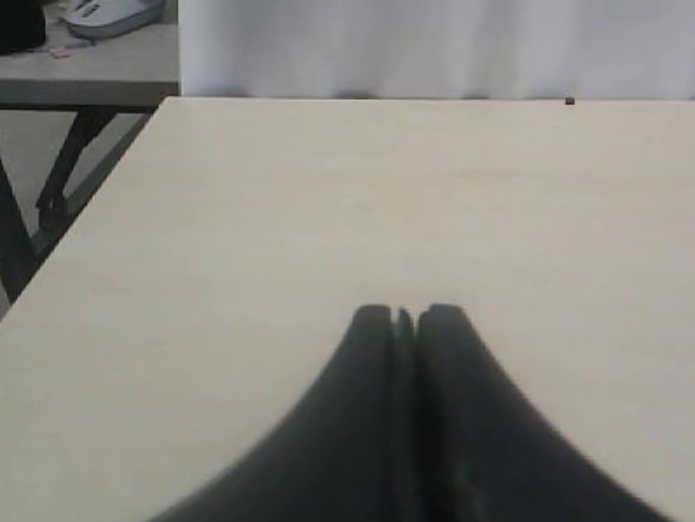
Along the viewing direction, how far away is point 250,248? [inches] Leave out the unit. 22.0
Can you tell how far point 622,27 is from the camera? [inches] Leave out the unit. 26.8
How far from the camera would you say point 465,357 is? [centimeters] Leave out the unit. 10.0
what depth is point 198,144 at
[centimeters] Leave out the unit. 69.1
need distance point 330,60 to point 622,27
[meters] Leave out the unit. 0.248
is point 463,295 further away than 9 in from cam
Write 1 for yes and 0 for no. 1
